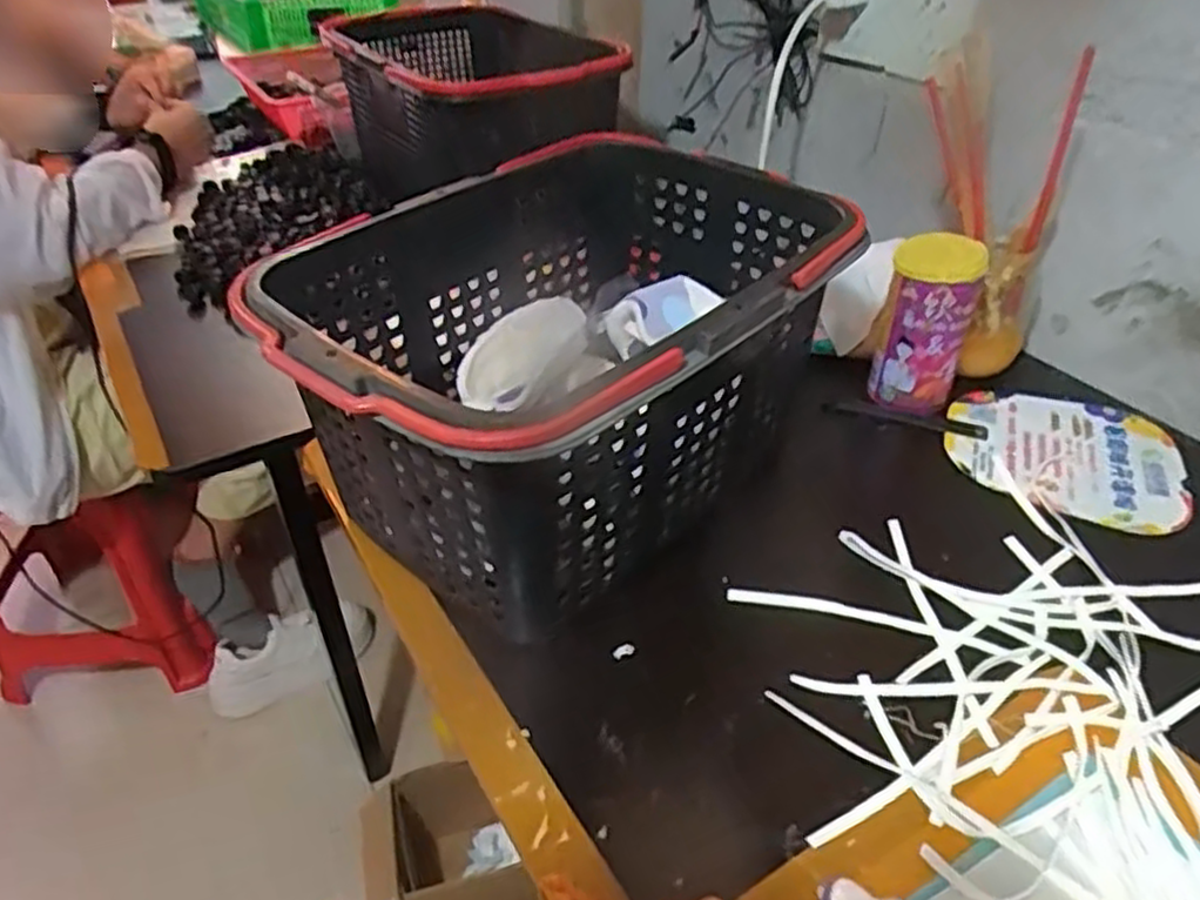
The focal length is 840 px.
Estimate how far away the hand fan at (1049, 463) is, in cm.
64.7
